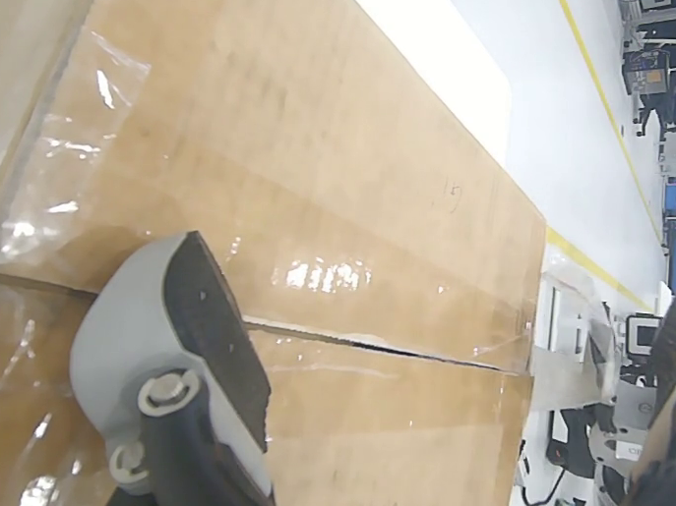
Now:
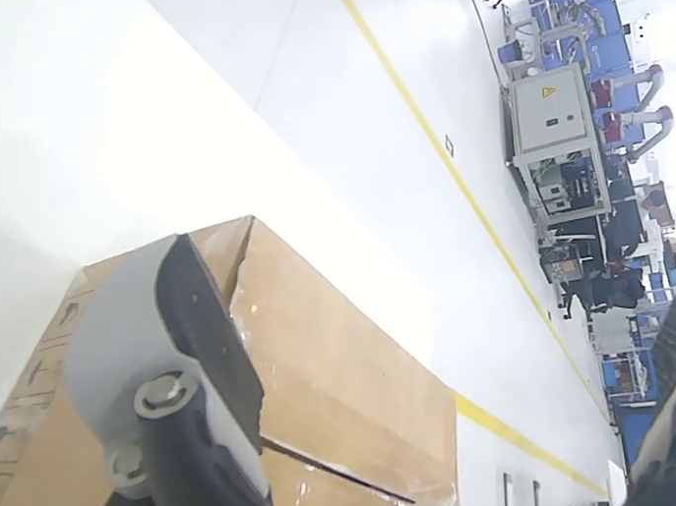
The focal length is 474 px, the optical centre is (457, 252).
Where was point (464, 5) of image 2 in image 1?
out of view
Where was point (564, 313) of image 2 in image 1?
[638, 130]
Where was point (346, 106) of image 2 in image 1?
out of view
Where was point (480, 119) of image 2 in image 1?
out of view
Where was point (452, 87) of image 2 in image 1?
out of view
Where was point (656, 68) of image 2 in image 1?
out of view
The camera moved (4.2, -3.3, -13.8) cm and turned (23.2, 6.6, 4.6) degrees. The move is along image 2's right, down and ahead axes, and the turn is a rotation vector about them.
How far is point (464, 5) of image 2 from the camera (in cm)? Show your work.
Match in image 1: out of view, so can't triangulate
Depth ≈ 447.5 cm
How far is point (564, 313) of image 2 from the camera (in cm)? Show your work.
Match in image 1: (638, 130)
Lens distortion: small
With the camera's turn undone = (638, 130) rotated by (-23.2, -6.6, -4.6) degrees = (572, 315)
Shift in x = 572 - 564 = 8 px, too small to triangulate
Depth ≈ 624.1 cm
